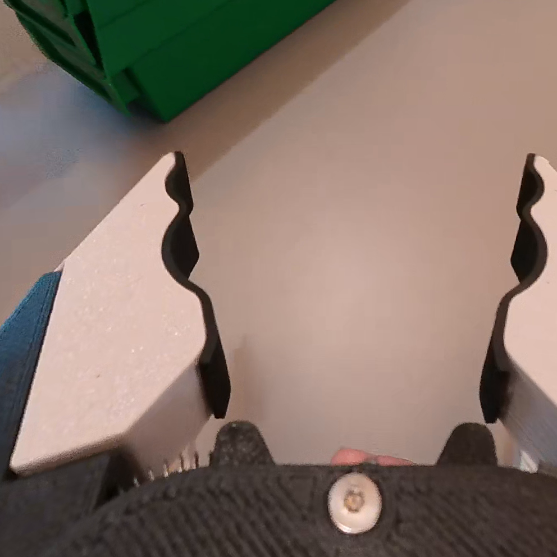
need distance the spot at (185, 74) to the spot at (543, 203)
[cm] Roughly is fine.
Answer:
About 23 cm.
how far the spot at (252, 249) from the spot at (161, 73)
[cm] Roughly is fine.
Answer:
About 11 cm.
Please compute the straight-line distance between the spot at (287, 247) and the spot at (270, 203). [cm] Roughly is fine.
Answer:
About 3 cm.
